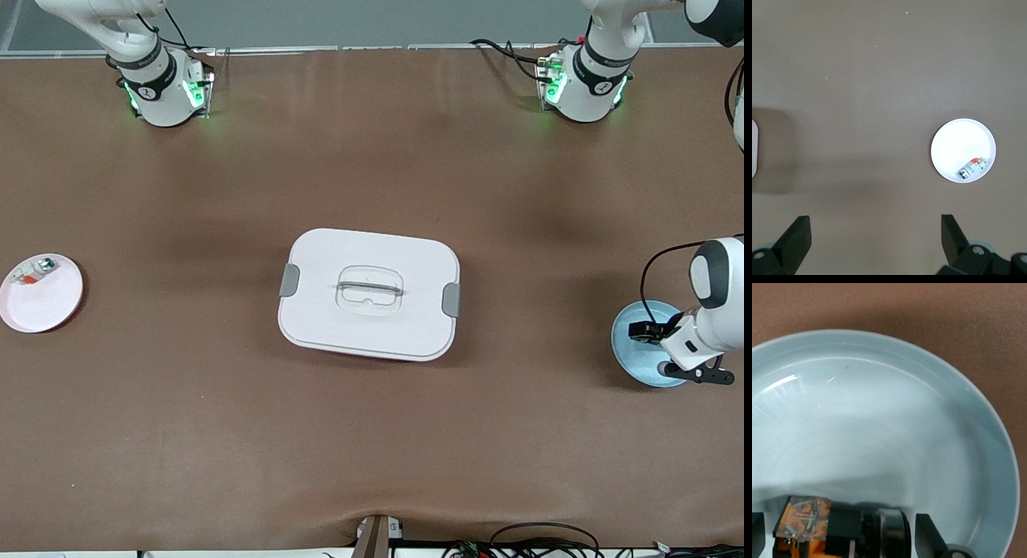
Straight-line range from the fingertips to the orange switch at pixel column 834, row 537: 1.8in.
